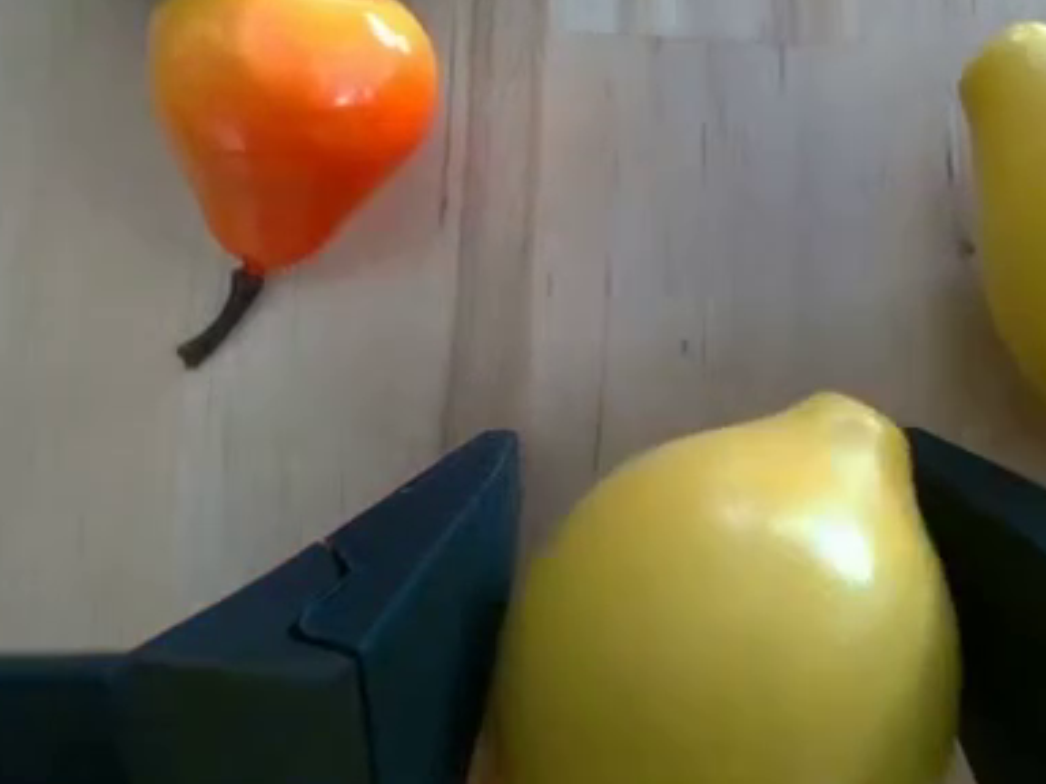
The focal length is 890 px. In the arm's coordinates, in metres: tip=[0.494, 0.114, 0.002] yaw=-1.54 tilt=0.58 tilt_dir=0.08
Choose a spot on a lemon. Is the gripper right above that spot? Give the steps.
Lemon: at (728, 608)
Where the gripper would land: (716, 458)
Error right in the image ≈ -0.001 m
Error up in the image ≈ -0.013 m
Image right, in the arm's axes = (cos(yaw), sin(yaw)) = (cos(-1.54), sin(-1.54)) = (0.031, -1.000)
Image up, in the arm's axes = (-sin(yaw), cos(yaw)) = (1.000, 0.031)
Move = error right × image right + error up × image up = -0.001 × (0.031, -1.000) + (-0.013) × (1.000, 0.031) = (-0.013, 0.001) m
New position = tip + move = (0.494, 0.114) + (-0.013, 0.001) = (0.481, 0.115) m
Distance to move = √((-0.013)² + 0.001²) = 0.013 m
Lined up (within 0.02 m)? 0.013 < 0.02, so yes
